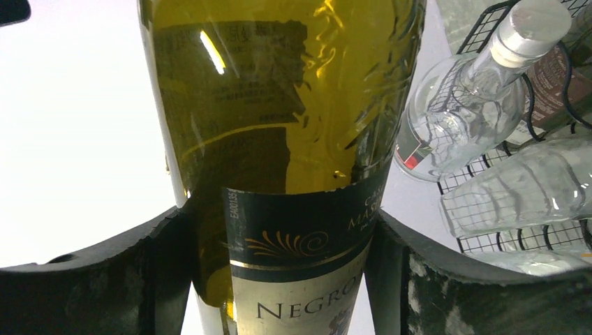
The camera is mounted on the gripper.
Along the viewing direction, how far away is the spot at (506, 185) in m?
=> 0.27 m
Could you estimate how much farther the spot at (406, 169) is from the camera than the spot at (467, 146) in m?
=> 0.10 m
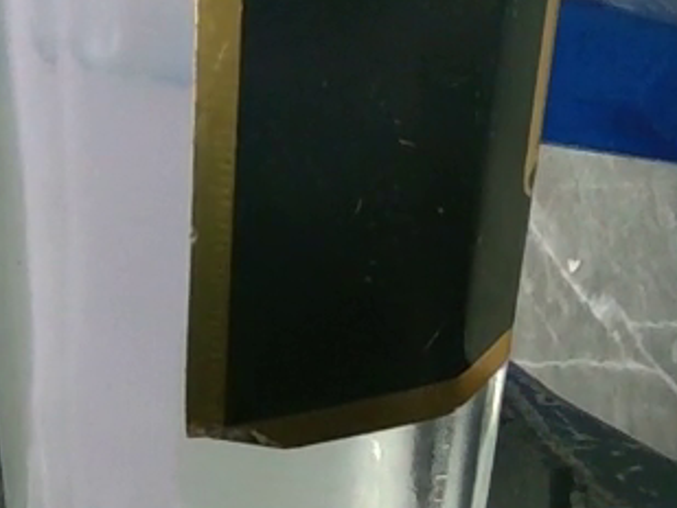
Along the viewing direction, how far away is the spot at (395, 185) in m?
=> 0.09 m
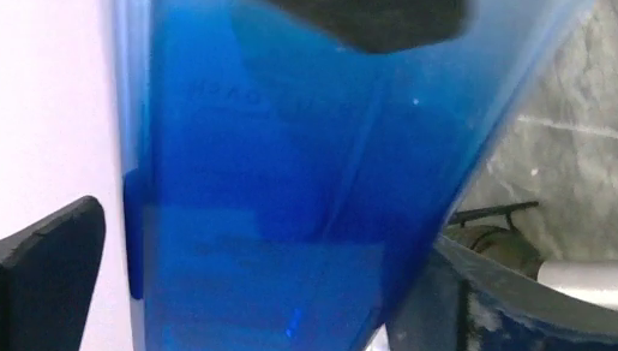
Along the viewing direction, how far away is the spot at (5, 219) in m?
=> 0.51 m
